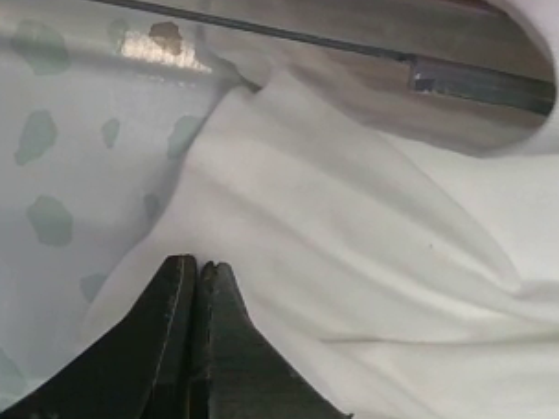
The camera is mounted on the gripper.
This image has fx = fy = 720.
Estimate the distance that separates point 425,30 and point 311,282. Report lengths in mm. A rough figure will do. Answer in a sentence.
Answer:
My estimate is 111 mm.
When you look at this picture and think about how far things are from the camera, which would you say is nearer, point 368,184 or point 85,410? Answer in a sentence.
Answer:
Point 85,410 sits closer.
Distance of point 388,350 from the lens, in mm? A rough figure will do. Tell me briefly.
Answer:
Roughly 237 mm from the viewpoint.
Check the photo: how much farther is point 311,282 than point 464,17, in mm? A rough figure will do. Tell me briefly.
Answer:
Close to 90 mm.
